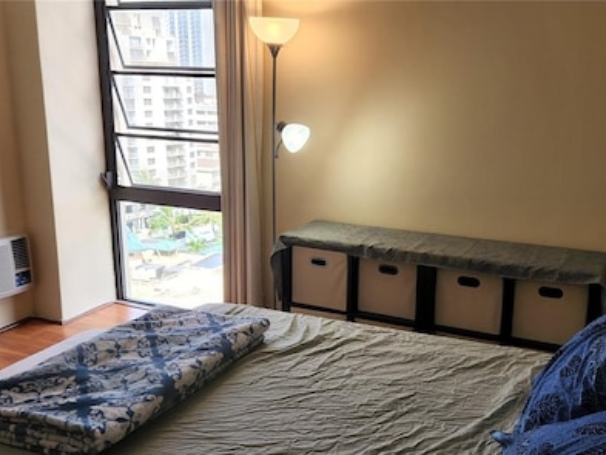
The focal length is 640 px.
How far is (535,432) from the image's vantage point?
4.32 feet

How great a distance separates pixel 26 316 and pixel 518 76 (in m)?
3.18

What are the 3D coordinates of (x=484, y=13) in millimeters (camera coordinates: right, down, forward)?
(895, -1056, 3084)

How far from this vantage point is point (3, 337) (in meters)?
3.84

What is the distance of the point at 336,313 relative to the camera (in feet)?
11.0

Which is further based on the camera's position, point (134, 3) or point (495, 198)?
point (134, 3)

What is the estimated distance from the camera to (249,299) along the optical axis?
386 cm

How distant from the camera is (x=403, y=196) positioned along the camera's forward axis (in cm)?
347

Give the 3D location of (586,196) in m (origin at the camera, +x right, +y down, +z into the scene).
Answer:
(1.38, -0.15, 3.01)

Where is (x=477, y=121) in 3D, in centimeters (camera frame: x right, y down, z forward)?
(89, -54, 320)

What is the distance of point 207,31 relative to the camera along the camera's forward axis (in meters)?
3.83

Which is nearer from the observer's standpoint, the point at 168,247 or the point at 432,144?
the point at 432,144

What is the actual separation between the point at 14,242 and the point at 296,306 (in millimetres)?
1695

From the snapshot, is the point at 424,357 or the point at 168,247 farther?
the point at 168,247

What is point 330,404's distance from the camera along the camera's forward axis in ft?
5.81

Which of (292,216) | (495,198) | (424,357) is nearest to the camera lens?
(424,357)

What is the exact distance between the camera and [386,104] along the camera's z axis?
11.2 ft

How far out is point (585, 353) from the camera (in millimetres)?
1465

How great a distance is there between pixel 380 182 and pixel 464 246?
0.64 meters

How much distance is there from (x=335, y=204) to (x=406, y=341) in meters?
1.59

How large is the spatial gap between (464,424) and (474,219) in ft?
5.99

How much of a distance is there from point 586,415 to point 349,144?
2.45m

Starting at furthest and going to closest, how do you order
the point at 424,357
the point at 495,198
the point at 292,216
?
the point at 292,216
the point at 495,198
the point at 424,357
